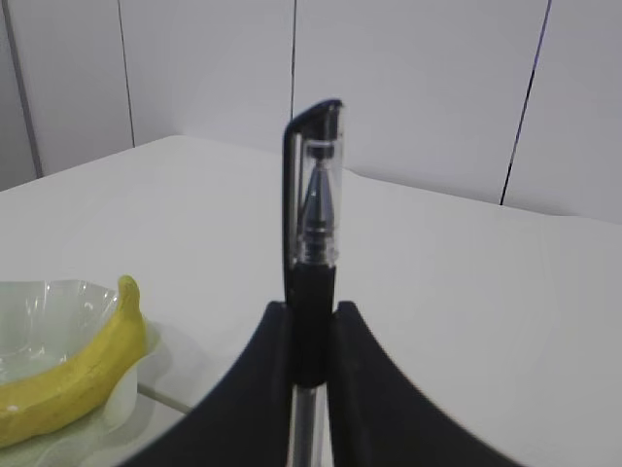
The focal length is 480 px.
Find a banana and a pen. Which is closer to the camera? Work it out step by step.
Banana: at (42, 403), depth ≈ 32.8 cm
Pen: at (314, 135), depth ≈ 10.5 cm
Compare the depths: 10.5 < 32.8
Answer: pen
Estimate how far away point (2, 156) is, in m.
1.237
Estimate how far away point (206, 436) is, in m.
0.066
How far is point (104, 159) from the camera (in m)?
0.882
